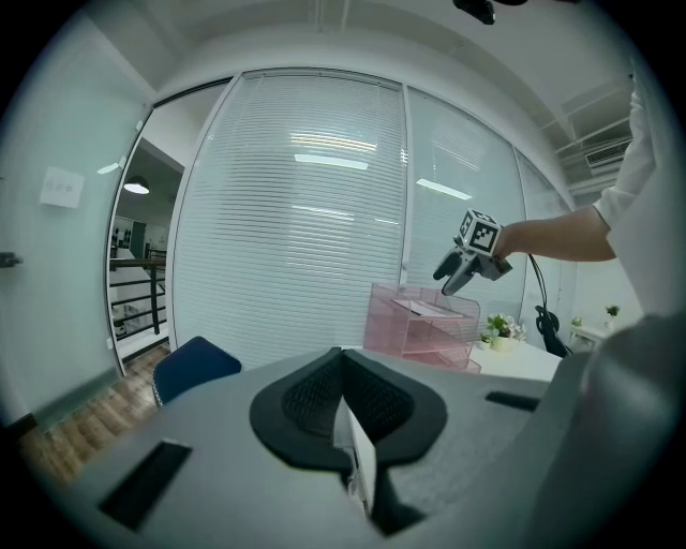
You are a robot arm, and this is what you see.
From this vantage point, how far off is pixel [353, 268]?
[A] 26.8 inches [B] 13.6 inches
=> A
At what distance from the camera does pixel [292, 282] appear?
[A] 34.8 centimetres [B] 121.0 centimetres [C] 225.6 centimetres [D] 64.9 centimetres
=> D
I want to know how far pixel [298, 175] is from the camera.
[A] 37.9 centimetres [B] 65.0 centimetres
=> B
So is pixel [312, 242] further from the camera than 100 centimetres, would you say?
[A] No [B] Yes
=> A
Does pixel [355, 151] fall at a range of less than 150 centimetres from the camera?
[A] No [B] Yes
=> B
